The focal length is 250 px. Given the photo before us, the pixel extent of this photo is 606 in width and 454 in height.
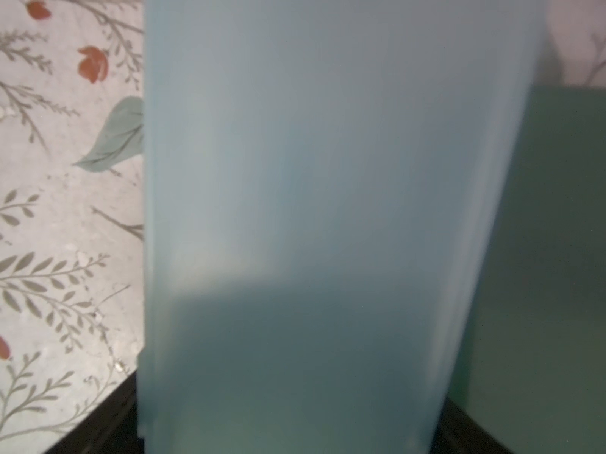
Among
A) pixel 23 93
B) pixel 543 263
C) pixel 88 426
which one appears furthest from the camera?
pixel 543 263

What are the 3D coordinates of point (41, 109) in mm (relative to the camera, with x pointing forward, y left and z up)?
(79, 92, 39)

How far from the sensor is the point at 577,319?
10.7cm

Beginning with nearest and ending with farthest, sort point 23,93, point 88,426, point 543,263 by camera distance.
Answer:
1. point 88,426
2. point 23,93
3. point 543,263

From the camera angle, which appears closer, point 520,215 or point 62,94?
point 62,94

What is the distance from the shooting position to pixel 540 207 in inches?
4.07

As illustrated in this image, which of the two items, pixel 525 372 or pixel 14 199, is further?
pixel 525 372

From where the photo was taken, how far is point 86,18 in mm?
78

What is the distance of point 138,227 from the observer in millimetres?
88

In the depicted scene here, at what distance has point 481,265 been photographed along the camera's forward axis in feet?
0.337

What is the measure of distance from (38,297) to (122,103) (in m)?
0.075

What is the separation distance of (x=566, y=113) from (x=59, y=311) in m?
0.199

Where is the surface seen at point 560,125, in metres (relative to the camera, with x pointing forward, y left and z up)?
(0.102, -0.092, 0.034)

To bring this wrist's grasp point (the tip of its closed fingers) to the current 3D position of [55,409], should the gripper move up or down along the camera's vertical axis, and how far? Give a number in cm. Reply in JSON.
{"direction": "down", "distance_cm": 1.8}

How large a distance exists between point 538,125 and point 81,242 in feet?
0.564

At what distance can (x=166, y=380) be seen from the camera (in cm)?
7.5

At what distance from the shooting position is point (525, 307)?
0.344 feet

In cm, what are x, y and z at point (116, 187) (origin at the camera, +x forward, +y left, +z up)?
(8.5, 6.8, 1.3)

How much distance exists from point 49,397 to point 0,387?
0.061 feet

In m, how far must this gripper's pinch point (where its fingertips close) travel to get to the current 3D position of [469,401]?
0.076

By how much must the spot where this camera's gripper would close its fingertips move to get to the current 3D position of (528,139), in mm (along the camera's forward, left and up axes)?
(6, -92, 79)

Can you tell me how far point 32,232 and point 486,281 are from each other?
0.169 m

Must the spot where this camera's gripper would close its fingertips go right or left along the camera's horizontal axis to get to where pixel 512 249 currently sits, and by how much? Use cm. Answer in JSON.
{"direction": "right", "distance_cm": 8.7}

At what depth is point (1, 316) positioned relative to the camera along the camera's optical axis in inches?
3.33

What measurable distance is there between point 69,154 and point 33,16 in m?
0.044

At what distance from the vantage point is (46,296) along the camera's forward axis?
0.086 m
